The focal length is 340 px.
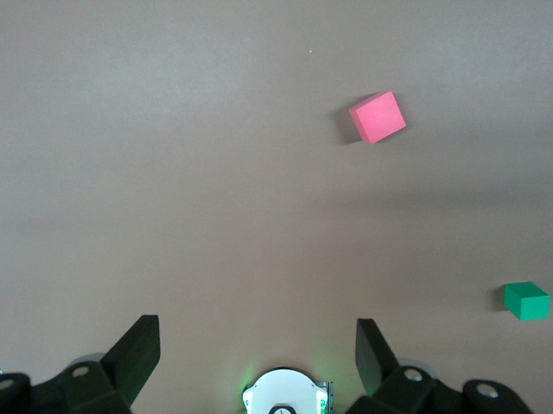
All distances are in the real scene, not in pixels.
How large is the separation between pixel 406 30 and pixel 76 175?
2.033ft

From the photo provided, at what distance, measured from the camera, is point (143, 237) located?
2.115 feet

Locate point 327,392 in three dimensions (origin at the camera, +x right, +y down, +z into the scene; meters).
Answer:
(0.109, 0.408, 0.747)

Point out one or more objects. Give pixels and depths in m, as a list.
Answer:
- green cube (526,300): 0.610 m
- pink cube (378,116): 0.507 m

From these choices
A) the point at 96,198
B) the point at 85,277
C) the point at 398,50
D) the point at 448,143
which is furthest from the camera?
the point at 85,277

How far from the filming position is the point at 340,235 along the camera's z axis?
2.070 ft

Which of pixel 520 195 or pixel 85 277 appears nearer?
pixel 520 195

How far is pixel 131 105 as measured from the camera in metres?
0.570

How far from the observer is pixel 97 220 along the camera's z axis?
2.089 feet

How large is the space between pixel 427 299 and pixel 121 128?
66.3 cm

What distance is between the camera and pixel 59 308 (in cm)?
70.1

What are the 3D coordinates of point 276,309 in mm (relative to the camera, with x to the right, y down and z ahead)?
(-6, 202, 685)

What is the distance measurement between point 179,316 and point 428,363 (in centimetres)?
54.0

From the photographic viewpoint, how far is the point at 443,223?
61.8 centimetres

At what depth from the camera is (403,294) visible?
66.5cm

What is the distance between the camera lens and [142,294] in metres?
0.684

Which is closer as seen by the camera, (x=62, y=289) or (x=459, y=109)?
(x=459, y=109)

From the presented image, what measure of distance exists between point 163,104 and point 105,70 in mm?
108
